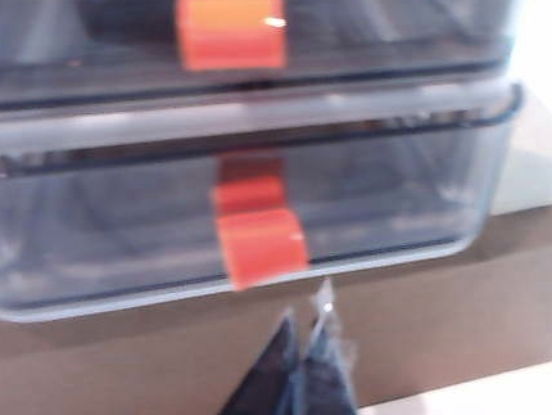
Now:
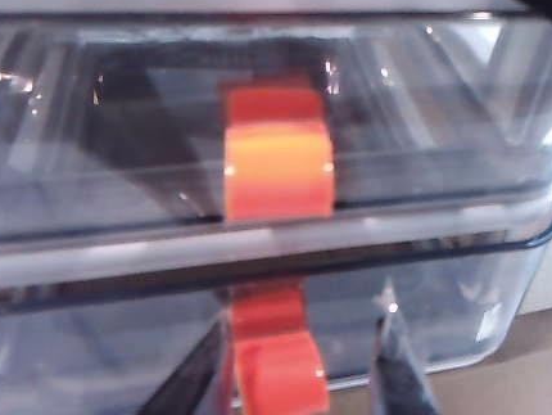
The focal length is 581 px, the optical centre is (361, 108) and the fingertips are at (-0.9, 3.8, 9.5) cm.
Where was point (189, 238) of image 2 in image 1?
[167, 110]
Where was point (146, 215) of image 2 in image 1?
[125, 86]
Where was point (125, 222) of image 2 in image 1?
[106, 93]
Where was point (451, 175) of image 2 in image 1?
[406, 52]
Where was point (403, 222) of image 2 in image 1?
[364, 99]
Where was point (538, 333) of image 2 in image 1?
[517, 232]
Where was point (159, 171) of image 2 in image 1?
[139, 48]
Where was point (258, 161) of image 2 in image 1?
[214, 18]
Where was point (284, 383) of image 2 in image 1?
[261, 238]
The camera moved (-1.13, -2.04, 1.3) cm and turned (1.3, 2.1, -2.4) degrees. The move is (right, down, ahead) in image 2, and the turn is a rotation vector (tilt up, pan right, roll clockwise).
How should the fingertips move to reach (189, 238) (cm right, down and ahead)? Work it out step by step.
Same point in image 1: (167, 110)
Lens distortion: small
Corrected for the turn = (167, 110) rotated by (-1.3, -2.1, 2.4) degrees = (143, 115)
Parallax in y = 115 − 238 = -123 px
Pixels from centre = 115 − 108 = 7 px
Depth = (focal length × move down − pixels from centre × move ahead) / parallax = (581 × (-2.04) − 7 × 1.3) / (-123) = (-1185.24 − 9.1) / (-123) = -1194.34 / (-123) = 9.7 cm
Right of the camera = (x − centre x) × depth / focal length = (189 − 361) × 9.7 / 581 = -2.9 cm
Down from the camera = (y − centre y) × depth / focal length = (238 − 108) × 9.7 / 581 = 2.2 cm
Offset = (right, down, depth) − fingertips = (-2.9, 2.2, 9.7) − (-0.9, 3.8, 9.5) = (-2.0, -1.6, 0.2) cm
Between the fingers? maybe
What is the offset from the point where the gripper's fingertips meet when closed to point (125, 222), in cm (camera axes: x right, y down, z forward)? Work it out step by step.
Same point in image 1: (106, 93)
Lens distortion: small
Corrected for the turn = (106, 93) rotated by (-1.3, -2.1, 2.4) degrees = (81, 95)
Parallax in y = 95 − 222 = -127 px
Pixels from centre = 95 − 108 = -13 px
Depth = (focal length × move down − pixels from centre × move ahead) / parallax = (581 × (-2.04) − (-13) × 1.3) / (-127) = (-1185.24 − (-16.9)) / (-127) = -1168.34 / (-127) = 9.2 cm
Right of the camera = (x − centre x) × depth / focal length = (125 − 361) × 9.2 / 581 = -3.7 cm
Down from the camera = (y − centre y) × depth / focal length = (222 − 108) × 9.2 / 581 = 1.8 cm
Offset = (right, down, depth) − fingertips = (-3.7, 1.8, 9.2) − (-0.9, 3.8, 9.5) = (-2.8, -2.0, -0.3) cm
Between the fingers? no
